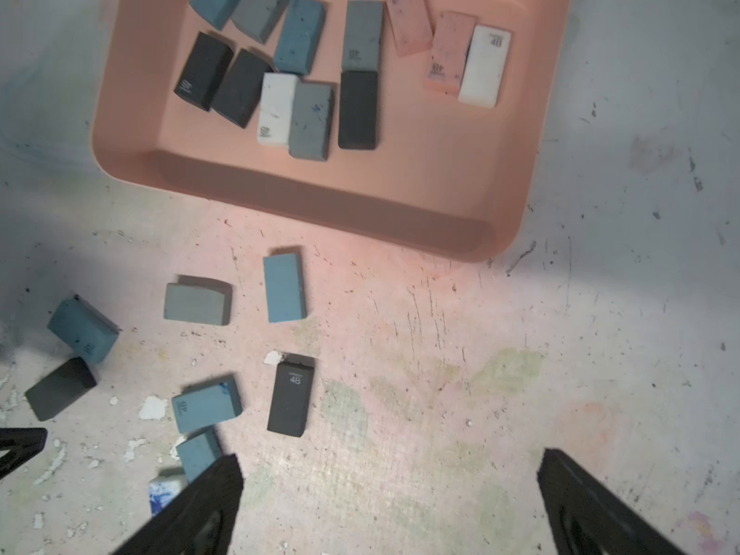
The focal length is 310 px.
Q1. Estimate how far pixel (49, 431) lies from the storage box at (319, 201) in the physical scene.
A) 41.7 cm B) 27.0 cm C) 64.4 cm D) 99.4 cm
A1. B

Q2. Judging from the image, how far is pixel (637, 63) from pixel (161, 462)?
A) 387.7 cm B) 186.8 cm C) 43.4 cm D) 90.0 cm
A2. C

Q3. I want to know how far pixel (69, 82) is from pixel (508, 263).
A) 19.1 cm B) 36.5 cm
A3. B

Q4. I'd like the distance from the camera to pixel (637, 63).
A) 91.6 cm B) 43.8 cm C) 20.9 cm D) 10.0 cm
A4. C

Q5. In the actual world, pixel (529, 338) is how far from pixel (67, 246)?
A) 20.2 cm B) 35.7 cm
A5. B

